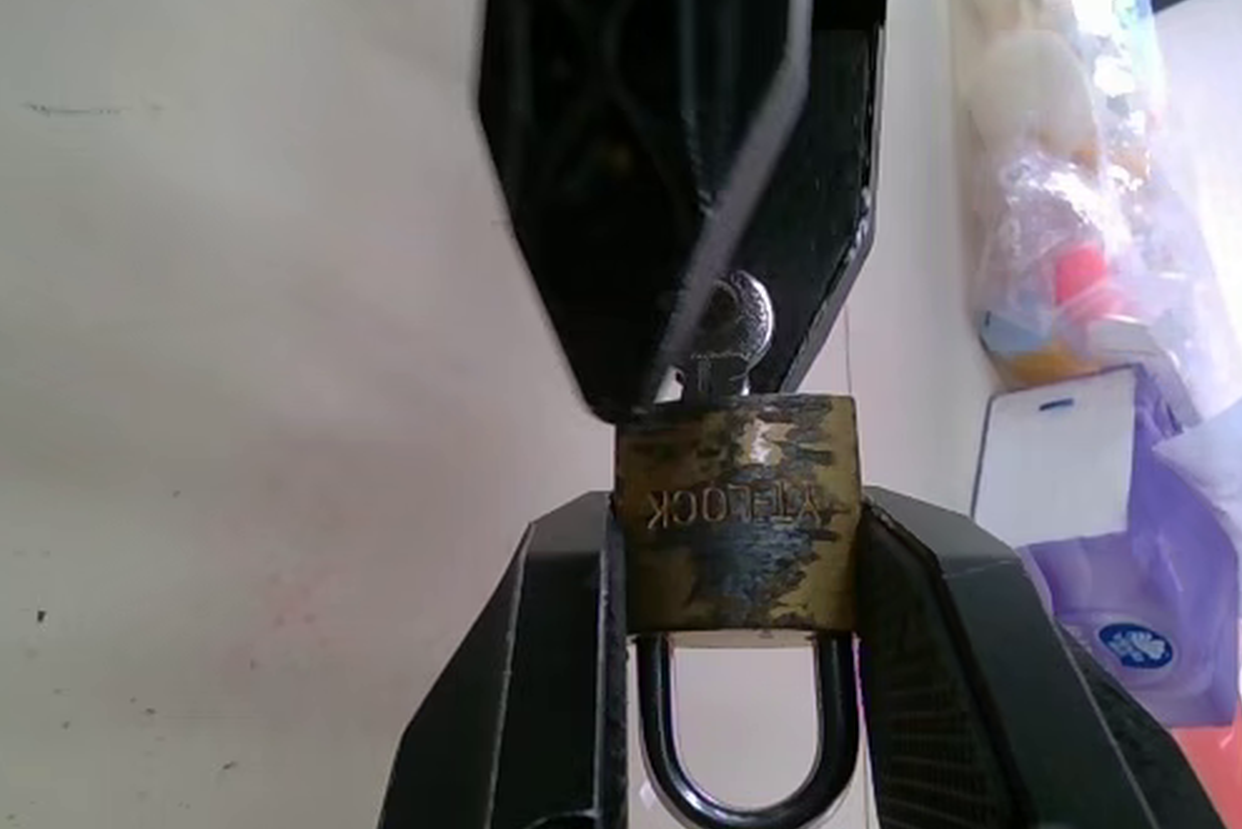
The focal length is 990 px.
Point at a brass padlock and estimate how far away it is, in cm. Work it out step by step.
Pixel: (734, 489)
Edges: (731, 400), (746, 640)
Apparent size = sqrt((746 - 731)^2 + (640 - 400)^2) = 240 px
Actual size ≈ 2.2 cm
Distance from the camera = focal length * actual size / apparent size = 990 * 2.2 / 240 = 9.1 cm
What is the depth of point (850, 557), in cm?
8.9
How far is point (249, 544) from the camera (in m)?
0.153
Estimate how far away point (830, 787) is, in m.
0.088
